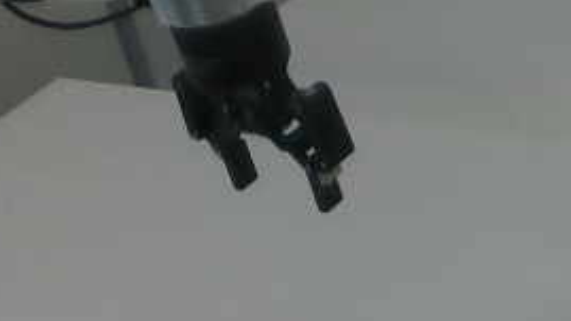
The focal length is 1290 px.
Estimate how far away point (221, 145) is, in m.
0.99
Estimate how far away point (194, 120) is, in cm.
98.8
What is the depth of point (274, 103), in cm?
91.4
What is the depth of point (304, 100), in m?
0.90
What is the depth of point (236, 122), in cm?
95.7
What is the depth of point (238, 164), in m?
1.01
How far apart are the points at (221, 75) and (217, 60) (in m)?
0.01
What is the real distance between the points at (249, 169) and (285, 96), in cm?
12.2
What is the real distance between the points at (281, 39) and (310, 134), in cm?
7.1
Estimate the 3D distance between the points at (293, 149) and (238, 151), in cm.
9.0
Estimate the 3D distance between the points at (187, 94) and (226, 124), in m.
0.04
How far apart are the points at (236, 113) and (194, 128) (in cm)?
6.2
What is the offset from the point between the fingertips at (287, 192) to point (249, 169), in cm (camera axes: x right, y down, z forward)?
-3.3, -1.9, 2.2
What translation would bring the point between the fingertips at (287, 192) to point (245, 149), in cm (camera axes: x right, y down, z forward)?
-3.5, -3.3, 1.5
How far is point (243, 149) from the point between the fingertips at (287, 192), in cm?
5.1
